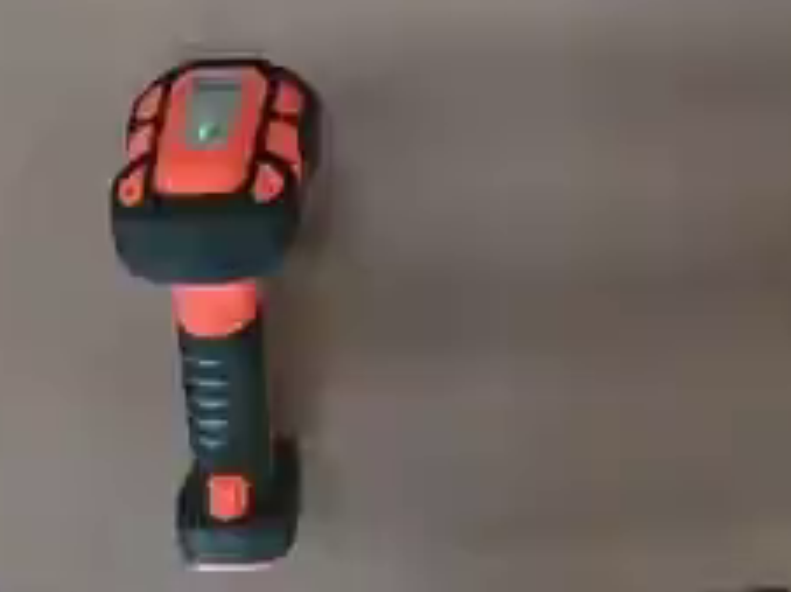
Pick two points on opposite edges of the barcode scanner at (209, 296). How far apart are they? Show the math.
Real span ~ 20.2 cm
Endpoints: (193, 565), (223, 62)
Apparent span = sqrt((223 - 193)**2 + (565 - 62)**2) = 504 px
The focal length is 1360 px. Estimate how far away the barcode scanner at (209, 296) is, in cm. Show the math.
Depth = focal length * real span / apparent span = 1360 * 20.2 / 504 = 54.5 cm
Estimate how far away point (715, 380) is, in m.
0.595
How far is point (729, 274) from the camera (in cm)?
58.4
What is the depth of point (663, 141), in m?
0.570
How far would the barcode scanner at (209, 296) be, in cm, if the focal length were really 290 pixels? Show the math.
Depth = focal length * real span / apparent span = 290 * 20.2 / 504 = 11.6 cm
